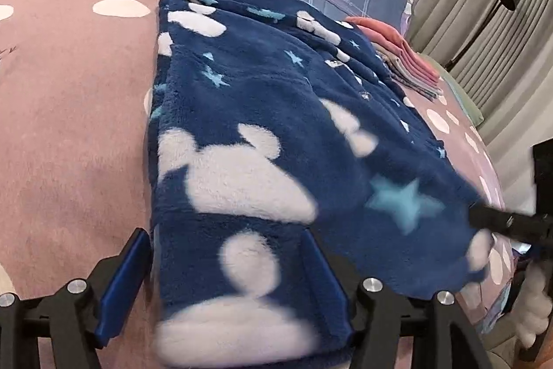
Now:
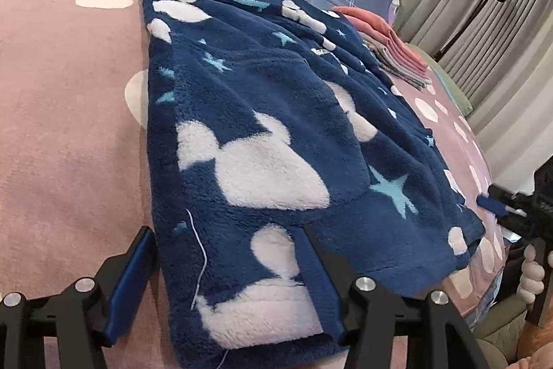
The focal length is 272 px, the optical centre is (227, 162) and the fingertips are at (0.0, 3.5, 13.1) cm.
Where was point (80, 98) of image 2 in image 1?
[99, 107]
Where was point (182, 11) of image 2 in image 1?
[196, 22]
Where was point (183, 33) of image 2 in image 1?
[189, 45]
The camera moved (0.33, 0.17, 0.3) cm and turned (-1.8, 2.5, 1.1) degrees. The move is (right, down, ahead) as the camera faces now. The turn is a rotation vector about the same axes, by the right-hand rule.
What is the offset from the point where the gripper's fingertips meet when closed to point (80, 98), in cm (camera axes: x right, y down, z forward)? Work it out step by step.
In image 1: (99, 107)
Lens distortion: too large to triangulate
Depth ≈ 14.6 cm
Right of the camera ≈ -9.0 cm
Down from the camera ≈ -3.9 cm
From the fingertips = (right, down, depth) - fingertips = (-9.0, -3.9, 14.6) - (0.0, 3.5, 13.1) = (-9.0, -7.4, 1.5) cm
Between the fingers? no
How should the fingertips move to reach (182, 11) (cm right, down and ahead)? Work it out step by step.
In image 1: (196, 22)
Lens distortion: too large to triangulate
Depth ≈ 23.5 cm
Right of the camera ≈ -4.4 cm
Down from the camera ≈ -14.8 cm
From the fingertips = (right, down, depth) - fingertips = (-4.4, -14.8, 23.5) - (0.0, 3.5, 13.1) = (-4.4, -18.3, 10.4) cm
Between the fingers? no
